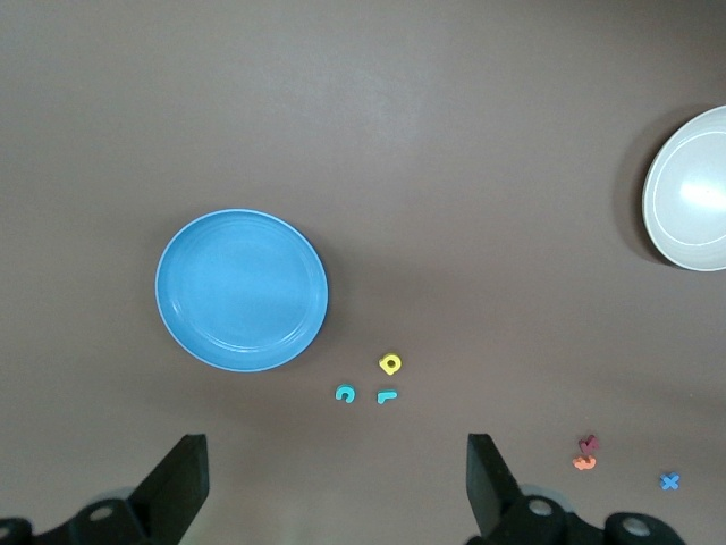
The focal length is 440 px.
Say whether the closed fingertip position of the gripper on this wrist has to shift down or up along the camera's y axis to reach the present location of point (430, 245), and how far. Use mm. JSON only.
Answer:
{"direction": "up", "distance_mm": 101}

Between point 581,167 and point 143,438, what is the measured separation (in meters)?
0.66

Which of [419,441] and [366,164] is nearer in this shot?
[366,164]

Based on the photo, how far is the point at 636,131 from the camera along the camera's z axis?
520 millimetres

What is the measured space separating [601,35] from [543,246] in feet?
0.80

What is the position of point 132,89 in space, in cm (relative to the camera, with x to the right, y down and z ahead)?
(-25.4, -20.4, 47.1)

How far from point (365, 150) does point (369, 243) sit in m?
0.11

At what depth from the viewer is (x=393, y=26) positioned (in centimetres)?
47.3

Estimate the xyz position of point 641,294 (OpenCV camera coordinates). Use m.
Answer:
(0.363, 0.023, 0.576)

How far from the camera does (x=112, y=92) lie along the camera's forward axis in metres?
0.47

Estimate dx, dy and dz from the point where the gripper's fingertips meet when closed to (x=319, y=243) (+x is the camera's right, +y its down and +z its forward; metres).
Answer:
(-0.046, -0.103, 0.365)

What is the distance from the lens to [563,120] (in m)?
0.51

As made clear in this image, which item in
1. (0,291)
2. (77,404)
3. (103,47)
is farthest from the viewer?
(77,404)

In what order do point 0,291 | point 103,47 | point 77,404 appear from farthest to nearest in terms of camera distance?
1. point 77,404
2. point 0,291
3. point 103,47

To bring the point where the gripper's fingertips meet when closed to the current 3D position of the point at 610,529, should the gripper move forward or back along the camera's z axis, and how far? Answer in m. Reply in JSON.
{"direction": "back", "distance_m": 0.068}

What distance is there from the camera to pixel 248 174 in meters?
0.50

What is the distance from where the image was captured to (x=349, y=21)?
469mm

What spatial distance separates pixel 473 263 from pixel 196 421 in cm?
41.5

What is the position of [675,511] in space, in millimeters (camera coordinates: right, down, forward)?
(477, 361, 674)

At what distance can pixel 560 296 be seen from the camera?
56.8 centimetres

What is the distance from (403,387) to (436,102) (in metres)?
0.36

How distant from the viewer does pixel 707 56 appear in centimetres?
50.3

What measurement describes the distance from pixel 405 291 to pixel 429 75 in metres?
0.25

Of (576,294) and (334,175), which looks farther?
(576,294)

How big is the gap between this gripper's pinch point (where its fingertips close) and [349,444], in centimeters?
47.0

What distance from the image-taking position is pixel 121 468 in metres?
0.59

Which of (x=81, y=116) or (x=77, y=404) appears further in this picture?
(x=77, y=404)
